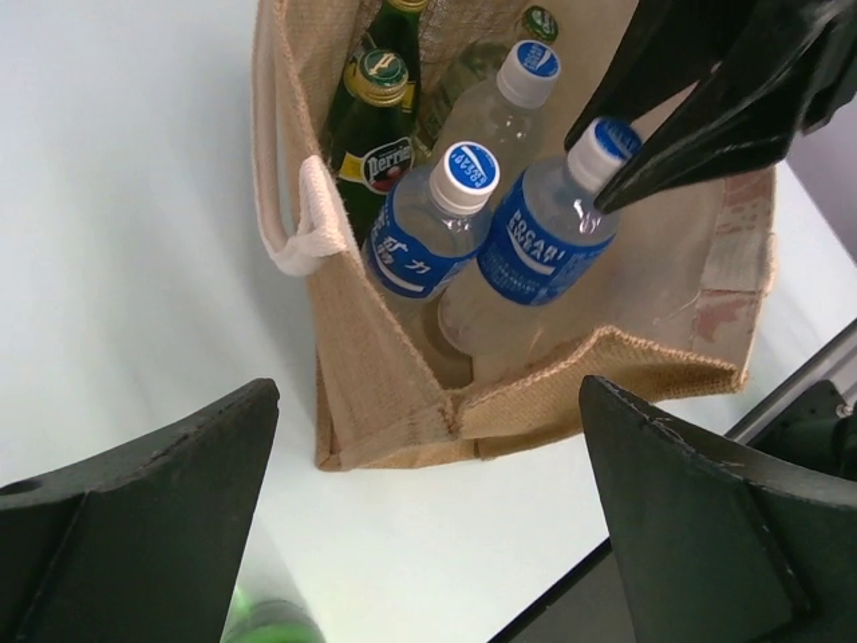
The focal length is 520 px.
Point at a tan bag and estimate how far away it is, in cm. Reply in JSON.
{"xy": [659, 320], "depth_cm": 26.4}
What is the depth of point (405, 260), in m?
0.304
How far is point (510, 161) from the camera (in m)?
0.337
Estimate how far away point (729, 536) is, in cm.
7.4
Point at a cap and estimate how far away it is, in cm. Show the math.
Pixel: (528, 74)
Endpoints: (513, 103), (543, 45)
Size in the image = sqrt((543 - 513)^2 + (103 - 45)^2) = 65 px
Real size ≈ 3.4 cm
Depth = focal length * real size / size in the image = 520 * 3.4 / 65 = 27.2 cm
